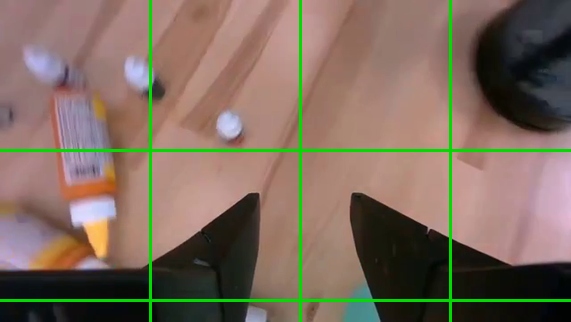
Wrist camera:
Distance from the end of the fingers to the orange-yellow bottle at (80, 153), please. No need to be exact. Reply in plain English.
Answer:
roughly 18 centimetres
